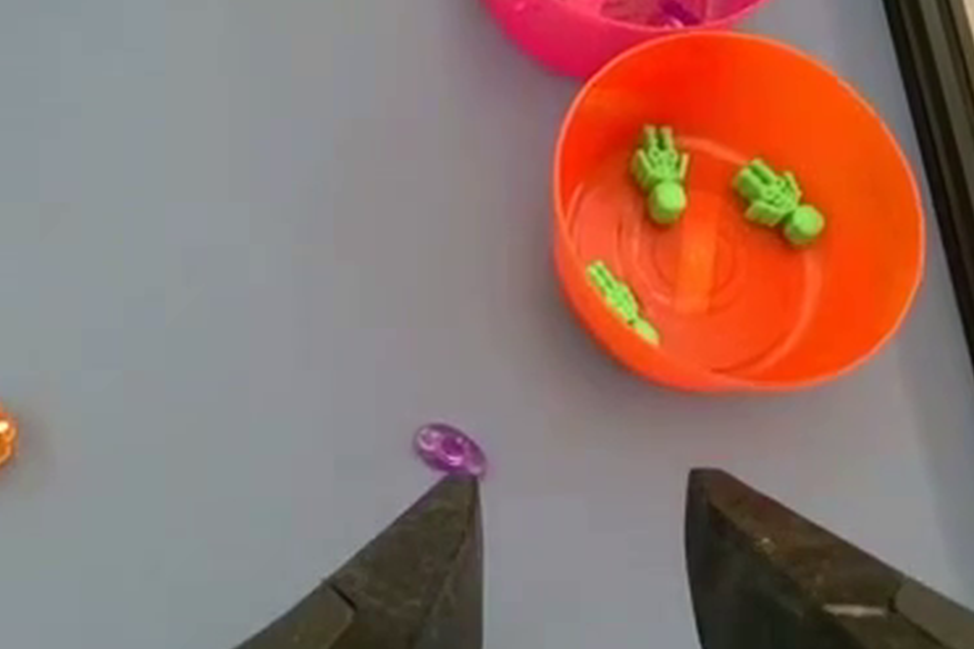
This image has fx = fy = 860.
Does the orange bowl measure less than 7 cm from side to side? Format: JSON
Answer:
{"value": false}
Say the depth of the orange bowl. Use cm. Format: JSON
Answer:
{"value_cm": 29.4}
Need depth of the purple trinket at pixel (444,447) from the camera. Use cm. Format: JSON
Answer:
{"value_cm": 26.4}
